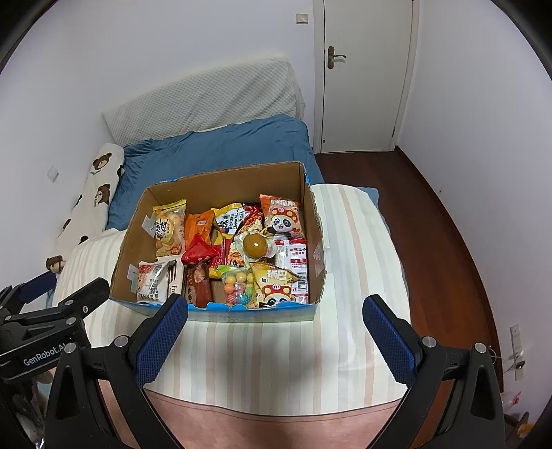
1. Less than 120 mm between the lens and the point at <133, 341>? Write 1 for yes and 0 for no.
1
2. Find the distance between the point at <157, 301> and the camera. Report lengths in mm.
around 343 mm
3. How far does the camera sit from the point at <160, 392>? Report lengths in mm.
around 289 mm
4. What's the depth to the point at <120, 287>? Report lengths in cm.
around 31 cm
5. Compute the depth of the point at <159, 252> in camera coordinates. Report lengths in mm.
around 442 mm
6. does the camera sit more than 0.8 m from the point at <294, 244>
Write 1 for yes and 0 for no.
0
